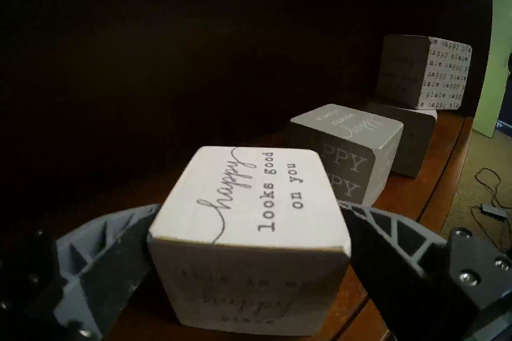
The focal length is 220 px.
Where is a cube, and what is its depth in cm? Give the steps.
Location: (250, 240)
Edges: (148, 235), (350, 245)
Apparent size = √((350 − 148)² + (245 − 235)²) = 202 px
Real size ≈ 7.1 cm
Depth = focal length × real size / apparent size = 220 × 7.1 / 202 = 7.7 cm
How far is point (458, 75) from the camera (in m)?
0.208
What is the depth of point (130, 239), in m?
0.075
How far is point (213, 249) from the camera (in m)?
0.073
